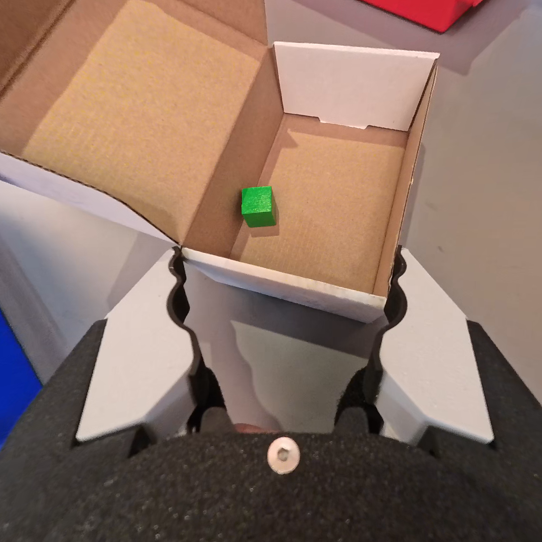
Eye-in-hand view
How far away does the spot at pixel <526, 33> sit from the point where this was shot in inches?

8.0

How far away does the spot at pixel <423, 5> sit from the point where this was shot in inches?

8.3

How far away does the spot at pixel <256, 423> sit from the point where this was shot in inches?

6.1

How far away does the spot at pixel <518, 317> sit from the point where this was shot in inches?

5.7

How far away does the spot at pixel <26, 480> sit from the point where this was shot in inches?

2.1

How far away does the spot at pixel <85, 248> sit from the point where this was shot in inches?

8.7

